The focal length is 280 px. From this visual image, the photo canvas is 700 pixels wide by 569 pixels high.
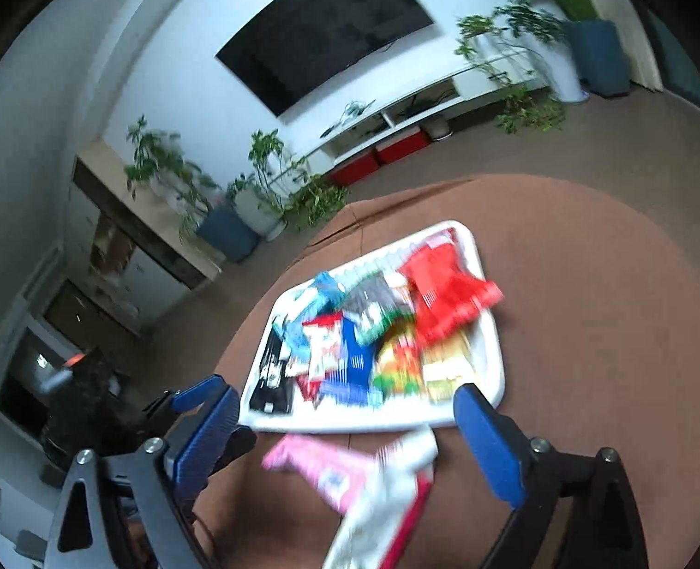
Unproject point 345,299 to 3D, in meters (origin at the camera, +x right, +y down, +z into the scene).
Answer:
(-0.004, 0.014, 0.272)

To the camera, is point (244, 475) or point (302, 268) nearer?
point (244, 475)

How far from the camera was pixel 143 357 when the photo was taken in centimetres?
325.3

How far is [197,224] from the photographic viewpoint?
2533 mm

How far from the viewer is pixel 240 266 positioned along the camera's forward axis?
258.5 centimetres

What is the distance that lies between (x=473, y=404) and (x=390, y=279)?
16.9 centimetres

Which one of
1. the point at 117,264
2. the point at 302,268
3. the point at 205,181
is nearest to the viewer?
the point at 302,268

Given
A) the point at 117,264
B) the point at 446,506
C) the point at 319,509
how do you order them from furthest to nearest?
the point at 117,264 → the point at 319,509 → the point at 446,506

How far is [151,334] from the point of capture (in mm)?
3633

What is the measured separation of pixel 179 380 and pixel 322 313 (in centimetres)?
225.3

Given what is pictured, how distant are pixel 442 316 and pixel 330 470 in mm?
145

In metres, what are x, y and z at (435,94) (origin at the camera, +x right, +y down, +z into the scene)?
(0.579, -1.312, 1.542)

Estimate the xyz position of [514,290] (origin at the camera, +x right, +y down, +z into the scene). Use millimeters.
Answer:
(143, 3, 216)

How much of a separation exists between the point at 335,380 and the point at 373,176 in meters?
1.923

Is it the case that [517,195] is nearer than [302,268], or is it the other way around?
[517,195]

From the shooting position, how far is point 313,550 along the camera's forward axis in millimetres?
154

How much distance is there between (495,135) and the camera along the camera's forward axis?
136.7 cm

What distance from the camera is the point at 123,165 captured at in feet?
6.997

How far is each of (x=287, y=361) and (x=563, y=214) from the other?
34.3cm

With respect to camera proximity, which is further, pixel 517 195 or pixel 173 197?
pixel 173 197

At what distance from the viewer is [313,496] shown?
195 millimetres

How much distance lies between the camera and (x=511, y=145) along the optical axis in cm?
121.0

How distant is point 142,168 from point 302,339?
2.551 metres
